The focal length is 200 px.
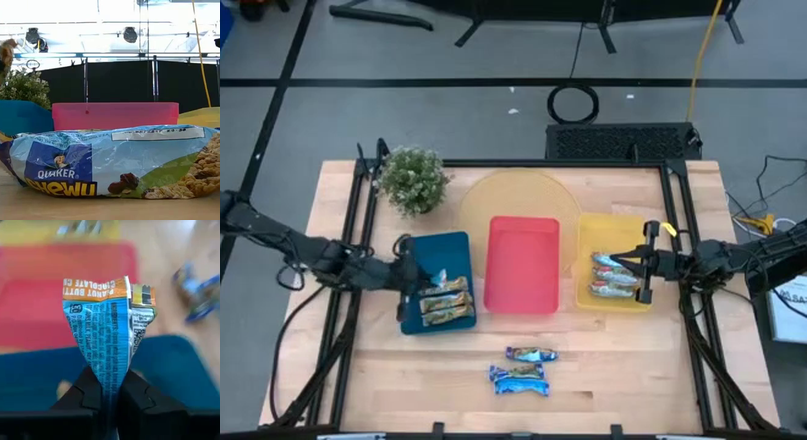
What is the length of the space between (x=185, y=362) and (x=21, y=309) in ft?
0.862

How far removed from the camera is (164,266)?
0.417 metres

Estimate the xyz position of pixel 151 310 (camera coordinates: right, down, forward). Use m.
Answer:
(0.015, -0.007, 0.077)

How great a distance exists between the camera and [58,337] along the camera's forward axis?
0.242m

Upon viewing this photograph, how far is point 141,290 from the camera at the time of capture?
0.080m

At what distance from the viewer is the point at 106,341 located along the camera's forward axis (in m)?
0.072

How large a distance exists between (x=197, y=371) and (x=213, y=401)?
28 mm

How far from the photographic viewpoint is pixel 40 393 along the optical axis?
229 mm

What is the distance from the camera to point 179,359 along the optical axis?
0.696 ft

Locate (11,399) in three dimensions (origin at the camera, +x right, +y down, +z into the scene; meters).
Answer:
(-0.117, 0.084, 0.222)

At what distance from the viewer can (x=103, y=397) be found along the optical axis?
76mm

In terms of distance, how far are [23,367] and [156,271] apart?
0.315 m

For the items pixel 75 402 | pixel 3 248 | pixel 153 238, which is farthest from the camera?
pixel 153 238

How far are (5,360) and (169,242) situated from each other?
0.446 m

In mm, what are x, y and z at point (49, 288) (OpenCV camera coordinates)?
(-114, -77, 359)

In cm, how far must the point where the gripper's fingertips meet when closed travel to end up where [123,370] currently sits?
3.8

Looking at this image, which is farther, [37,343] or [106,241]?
[106,241]

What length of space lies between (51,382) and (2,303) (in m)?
0.198

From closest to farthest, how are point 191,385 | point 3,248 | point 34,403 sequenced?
point 191,385 → point 34,403 → point 3,248

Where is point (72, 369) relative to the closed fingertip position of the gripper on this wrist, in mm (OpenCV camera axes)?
(-37, 23, 101)

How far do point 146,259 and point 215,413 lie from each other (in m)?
0.433

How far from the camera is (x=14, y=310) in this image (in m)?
0.319

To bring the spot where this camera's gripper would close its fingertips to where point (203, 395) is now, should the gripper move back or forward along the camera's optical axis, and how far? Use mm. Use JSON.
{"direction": "forward", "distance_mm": 73}

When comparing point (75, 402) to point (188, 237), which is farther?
point (188, 237)

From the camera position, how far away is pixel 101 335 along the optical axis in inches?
2.82

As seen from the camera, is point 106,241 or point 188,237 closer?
point 106,241

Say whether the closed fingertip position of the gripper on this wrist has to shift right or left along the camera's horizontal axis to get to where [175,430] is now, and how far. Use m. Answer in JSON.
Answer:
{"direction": "right", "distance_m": 0.018}
